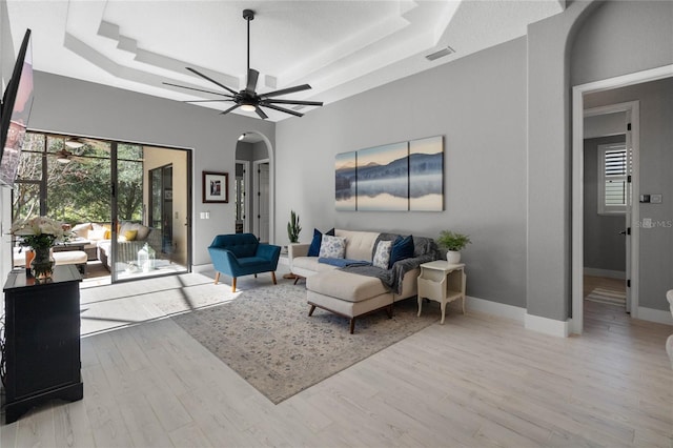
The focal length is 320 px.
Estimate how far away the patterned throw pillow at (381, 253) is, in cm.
411.3
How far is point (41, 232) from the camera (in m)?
2.178
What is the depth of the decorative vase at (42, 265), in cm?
217.6
